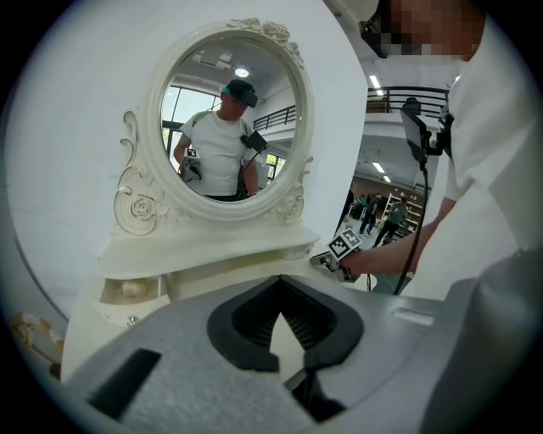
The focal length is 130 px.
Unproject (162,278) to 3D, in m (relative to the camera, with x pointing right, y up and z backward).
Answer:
(-0.265, -0.149, -0.232)

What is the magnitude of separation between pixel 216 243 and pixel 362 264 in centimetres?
43.7

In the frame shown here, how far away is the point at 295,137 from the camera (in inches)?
18.40

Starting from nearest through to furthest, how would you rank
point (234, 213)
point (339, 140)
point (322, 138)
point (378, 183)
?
point (234, 213)
point (322, 138)
point (339, 140)
point (378, 183)

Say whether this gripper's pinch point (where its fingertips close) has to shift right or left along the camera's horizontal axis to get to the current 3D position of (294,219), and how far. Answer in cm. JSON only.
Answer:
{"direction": "right", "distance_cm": 9.7}

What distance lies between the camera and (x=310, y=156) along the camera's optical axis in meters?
0.503

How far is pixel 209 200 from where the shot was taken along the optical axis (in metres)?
0.363

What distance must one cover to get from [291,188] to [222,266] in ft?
1.289

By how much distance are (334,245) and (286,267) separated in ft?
0.681

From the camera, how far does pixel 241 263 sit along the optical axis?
17.42 inches

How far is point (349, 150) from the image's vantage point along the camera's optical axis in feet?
2.564

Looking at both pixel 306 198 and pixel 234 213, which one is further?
pixel 306 198

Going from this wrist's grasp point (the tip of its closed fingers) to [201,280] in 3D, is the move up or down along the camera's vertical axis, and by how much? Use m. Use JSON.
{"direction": "down", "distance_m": 0.136}

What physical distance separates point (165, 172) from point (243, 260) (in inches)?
14.77

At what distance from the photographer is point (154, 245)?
26.7 cm

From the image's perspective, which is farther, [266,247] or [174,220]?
[266,247]

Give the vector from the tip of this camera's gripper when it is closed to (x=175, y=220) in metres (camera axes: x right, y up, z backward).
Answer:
(-0.288, 0.040, -0.205)

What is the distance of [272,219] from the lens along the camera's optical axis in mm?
531

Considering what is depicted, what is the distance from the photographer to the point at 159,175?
0.816ft

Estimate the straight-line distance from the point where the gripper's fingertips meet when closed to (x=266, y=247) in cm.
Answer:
30.8

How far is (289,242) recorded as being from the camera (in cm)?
47.7

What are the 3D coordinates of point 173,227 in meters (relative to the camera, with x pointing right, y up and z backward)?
(-0.290, -0.033, -0.317)

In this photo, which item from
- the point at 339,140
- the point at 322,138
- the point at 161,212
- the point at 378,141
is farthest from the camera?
the point at 378,141

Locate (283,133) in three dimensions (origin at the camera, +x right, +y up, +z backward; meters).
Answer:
(0.042, 0.329, -0.455)

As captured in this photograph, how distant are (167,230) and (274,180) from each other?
1.292ft

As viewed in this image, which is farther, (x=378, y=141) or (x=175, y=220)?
(x=378, y=141)

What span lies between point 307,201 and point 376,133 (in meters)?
3.242
